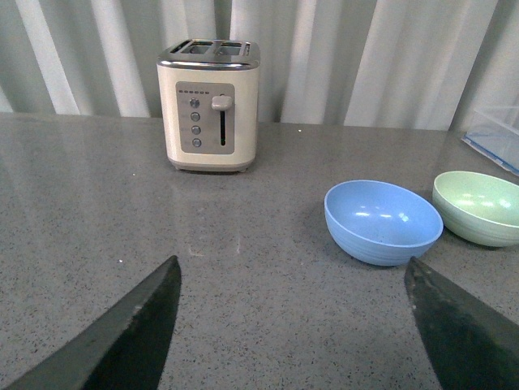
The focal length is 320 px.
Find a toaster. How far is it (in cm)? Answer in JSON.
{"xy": [208, 76], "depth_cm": 44.5}
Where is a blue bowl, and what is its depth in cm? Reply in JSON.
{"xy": [379, 221], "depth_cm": 42.7}
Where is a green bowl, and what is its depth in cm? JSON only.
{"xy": [476, 205], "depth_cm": 46.3}
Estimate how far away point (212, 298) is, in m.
0.324
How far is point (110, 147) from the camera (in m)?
0.631
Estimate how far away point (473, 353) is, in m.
0.073
